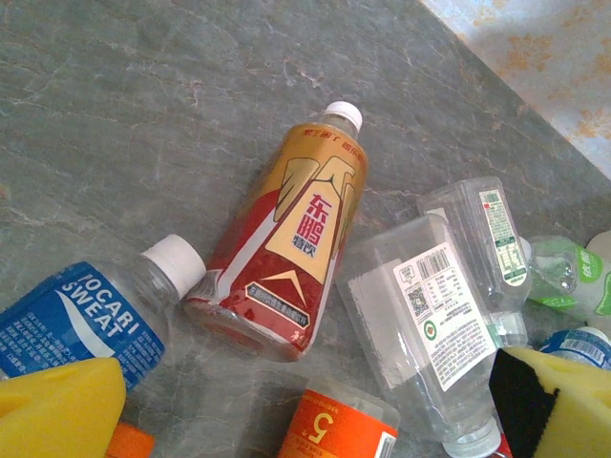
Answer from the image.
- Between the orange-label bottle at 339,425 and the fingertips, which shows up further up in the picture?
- The fingertips.
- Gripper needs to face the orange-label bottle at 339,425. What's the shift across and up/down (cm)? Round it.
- Right by 2 cm, down by 10 cm.
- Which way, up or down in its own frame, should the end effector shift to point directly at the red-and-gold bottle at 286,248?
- Down.
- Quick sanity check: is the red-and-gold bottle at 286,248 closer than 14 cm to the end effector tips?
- Yep.
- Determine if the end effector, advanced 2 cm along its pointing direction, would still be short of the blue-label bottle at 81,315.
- Yep.
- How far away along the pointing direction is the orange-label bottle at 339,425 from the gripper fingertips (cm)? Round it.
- About 6 cm.
